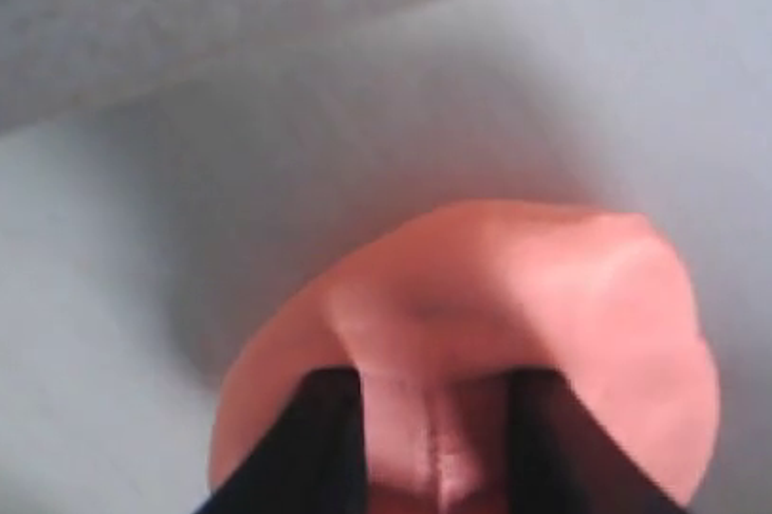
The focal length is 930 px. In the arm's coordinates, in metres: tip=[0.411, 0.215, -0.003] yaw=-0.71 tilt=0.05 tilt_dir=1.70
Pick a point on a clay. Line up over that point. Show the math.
Clay: pixel (585, 308)
Where the gripper would land: (441, 438)
Offset right in the picture ≈ 0.017 m
Offset up in the picture ≈ 0.019 m
Picture right, in the arm's axes = (cos(yaw), sin(yaw)) = (cos(-0.71), sin(-0.71)) = (0.758, -0.652)
Picture up, in the arm's axes = (-sin(yaw), cos(yaw)) = (0.652, 0.758)
Move = offset right * picture right + offset up * picture up = 0.017 * (0.758, -0.652) + 0.019 * (0.652, 0.758) = (0.025, 0.003) m
Goal = tip + move = (0.411, 0.215) + (0.025, 0.003) = (0.436, 0.218) m
Distance to move = sqrt(0.025^2 + 0.003^2) = 0.025 m
Already lined up (within 0.02 m)? 0.025 >= 0.02, so no
